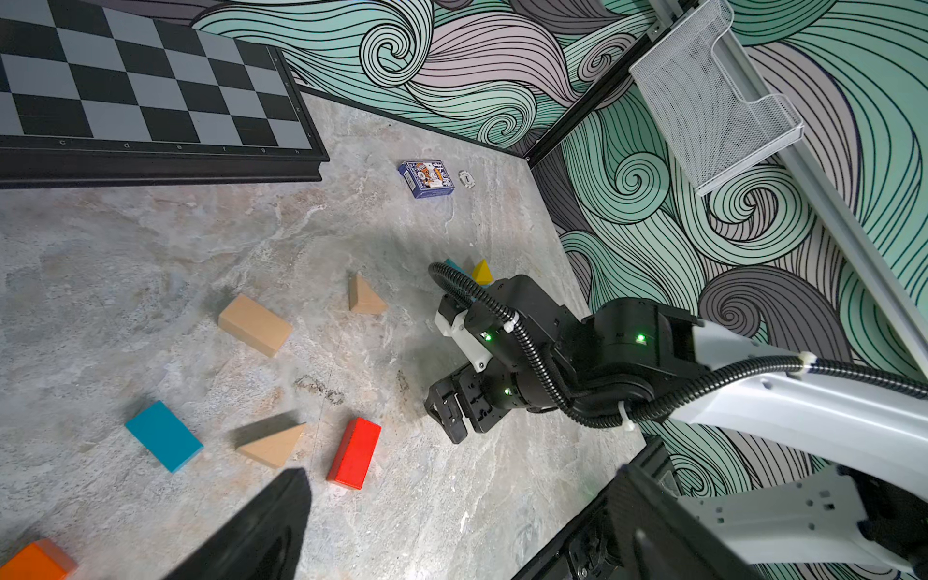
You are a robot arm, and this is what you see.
### Knock the teal block at (156, 427) into the red block at (359, 440): which way does the red block at (359, 440) go on camera, left or right?
right

### Suppose the teal block at (156, 427) is rotated so it points at the red block at (359, 440). Does it then point right or left in the camera's view?
right

